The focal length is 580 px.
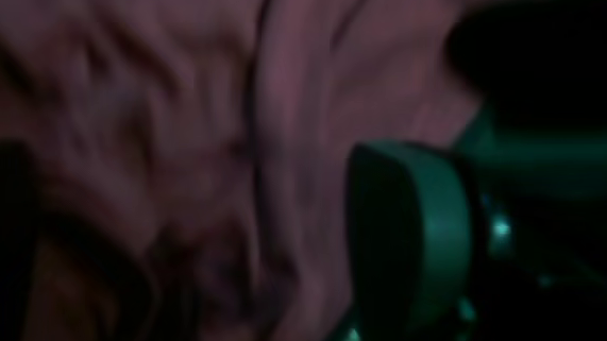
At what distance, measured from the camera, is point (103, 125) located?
0.591ft

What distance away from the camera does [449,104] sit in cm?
30.8

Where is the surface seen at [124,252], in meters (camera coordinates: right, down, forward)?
(-0.060, 0.028, 0.188)

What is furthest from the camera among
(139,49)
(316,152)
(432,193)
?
(316,152)

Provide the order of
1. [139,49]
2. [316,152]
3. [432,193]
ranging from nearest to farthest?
1. [432,193]
2. [139,49]
3. [316,152]

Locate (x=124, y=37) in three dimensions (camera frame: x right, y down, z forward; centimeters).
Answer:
(-5.8, -4.3, 18.3)

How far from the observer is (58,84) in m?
0.167

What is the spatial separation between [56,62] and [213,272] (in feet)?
0.301

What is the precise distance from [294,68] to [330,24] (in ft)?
0.098

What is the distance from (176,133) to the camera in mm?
202

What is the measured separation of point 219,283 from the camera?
210 mm

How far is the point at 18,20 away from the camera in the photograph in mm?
160

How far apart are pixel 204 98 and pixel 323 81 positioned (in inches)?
2.40

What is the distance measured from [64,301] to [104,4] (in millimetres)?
96

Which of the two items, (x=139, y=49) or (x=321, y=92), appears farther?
(x=321, y=92)

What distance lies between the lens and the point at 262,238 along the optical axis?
8.69 inches

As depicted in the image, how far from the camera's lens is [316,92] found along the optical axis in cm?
24.7

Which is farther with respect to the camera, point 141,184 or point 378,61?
point 378,61

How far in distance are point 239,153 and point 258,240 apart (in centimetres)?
3.4

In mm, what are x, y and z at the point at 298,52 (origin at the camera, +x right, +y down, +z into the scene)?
(-3, -47, 240)

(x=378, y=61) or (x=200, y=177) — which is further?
(x=378, y=61)

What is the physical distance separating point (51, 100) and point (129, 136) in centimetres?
3.0

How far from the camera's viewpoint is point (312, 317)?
0.772 ft
